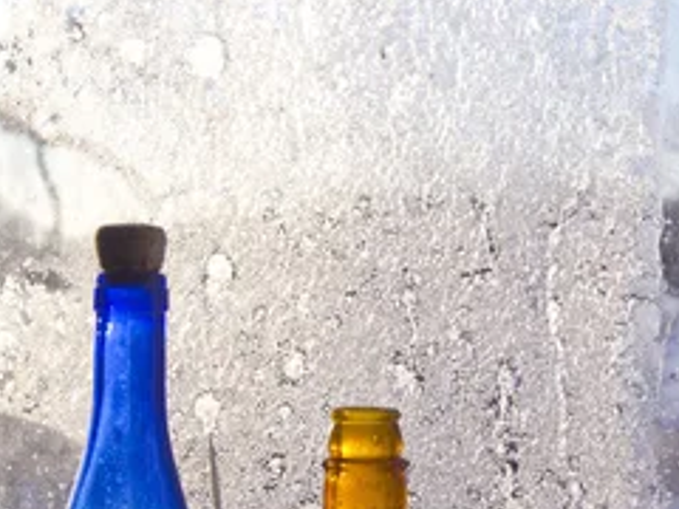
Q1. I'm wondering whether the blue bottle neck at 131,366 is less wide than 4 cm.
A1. Yes

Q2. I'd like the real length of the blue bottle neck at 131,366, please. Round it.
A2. 6 cm

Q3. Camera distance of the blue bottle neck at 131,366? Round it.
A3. 99 cm

